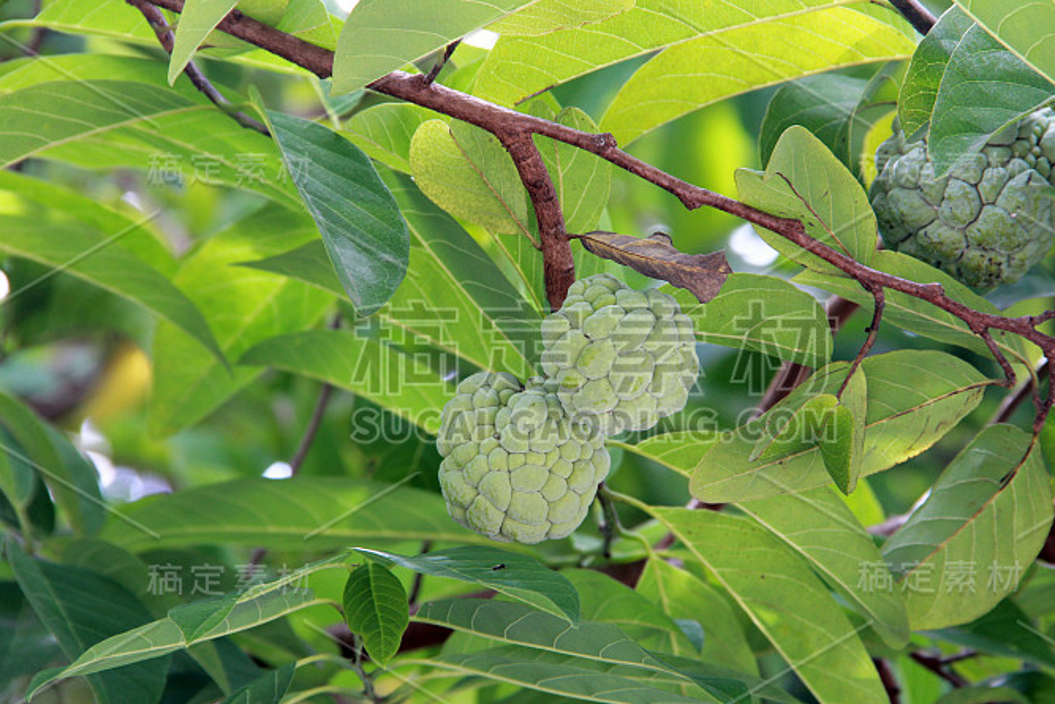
Input: How long is the green leaf near <287, 516>, as best you can tell?
Options: 17.0 cm | 9.6 cm
Output: 17.0 cm
Input: How wide does the thin twig near <195, 70> measure?
Output: 0.5 cm
Input: Guess how far the thin twig near <195, 70> is from the lens.
Options: 53.7 cm | 98.2 cm | 179.5 cm | 328.0 cm
Output: 53.7 cm
